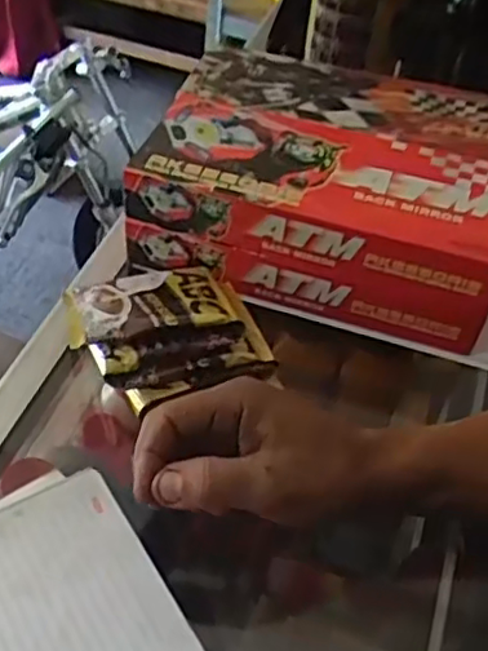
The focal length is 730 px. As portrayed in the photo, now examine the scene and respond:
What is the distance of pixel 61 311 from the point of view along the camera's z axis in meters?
0.478

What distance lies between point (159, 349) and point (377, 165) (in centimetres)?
20.7

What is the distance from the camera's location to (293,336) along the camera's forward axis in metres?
0.606

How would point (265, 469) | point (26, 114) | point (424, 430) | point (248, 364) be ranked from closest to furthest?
point (265, 469)
point (424, 430)
point (248, 364)
point (26, 114)

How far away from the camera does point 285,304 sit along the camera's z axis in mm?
541

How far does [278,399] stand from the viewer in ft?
1.224

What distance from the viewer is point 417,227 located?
1.606 ft

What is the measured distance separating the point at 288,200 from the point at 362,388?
17.6cm

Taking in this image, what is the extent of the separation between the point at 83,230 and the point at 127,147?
203 millimetres

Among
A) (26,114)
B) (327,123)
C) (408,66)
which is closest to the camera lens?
(327,123)

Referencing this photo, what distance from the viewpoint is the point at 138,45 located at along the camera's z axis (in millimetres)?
2534

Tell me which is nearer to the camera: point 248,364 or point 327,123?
point 248,364

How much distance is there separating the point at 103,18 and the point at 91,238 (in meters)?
1.294

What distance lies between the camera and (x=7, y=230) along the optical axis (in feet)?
5.143

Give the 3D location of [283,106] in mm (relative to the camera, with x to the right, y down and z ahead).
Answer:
(30, -169, 590)

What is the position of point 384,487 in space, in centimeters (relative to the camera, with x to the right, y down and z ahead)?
(7.1, 8.2, 37.2)

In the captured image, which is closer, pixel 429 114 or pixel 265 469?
pixel 265 469

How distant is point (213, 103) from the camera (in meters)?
0.579

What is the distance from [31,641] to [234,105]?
410 millimetres

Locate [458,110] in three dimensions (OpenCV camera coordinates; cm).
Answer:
(16.4, -16.4, 59.2)

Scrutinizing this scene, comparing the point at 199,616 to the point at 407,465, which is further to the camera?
the point at 199,616

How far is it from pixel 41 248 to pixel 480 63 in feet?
4.376

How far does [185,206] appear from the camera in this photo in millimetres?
512
